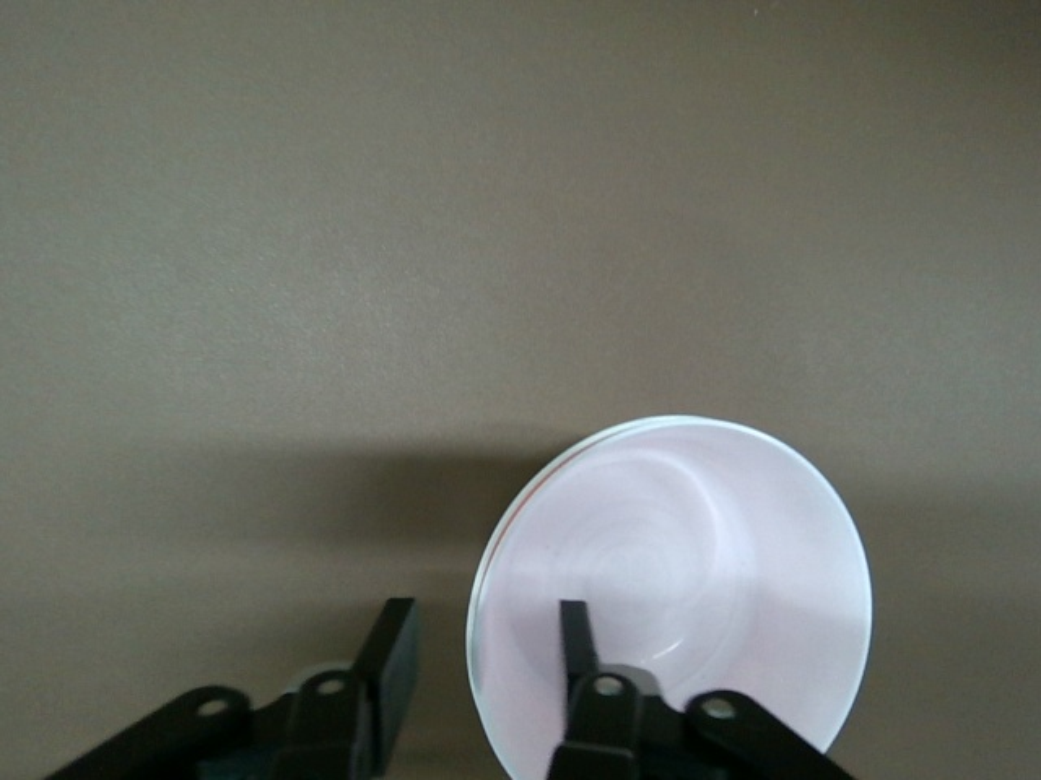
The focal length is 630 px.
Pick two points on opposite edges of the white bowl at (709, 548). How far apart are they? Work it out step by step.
True span ≈ 10.8 cm
Edges: (468, 611), (866, 570)
Span in pixels = sqrt((866 - 468)^2 + (611 - 570)^2) = 400 px
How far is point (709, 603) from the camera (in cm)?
20.9
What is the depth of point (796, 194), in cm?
23.3
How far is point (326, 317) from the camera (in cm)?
20.1
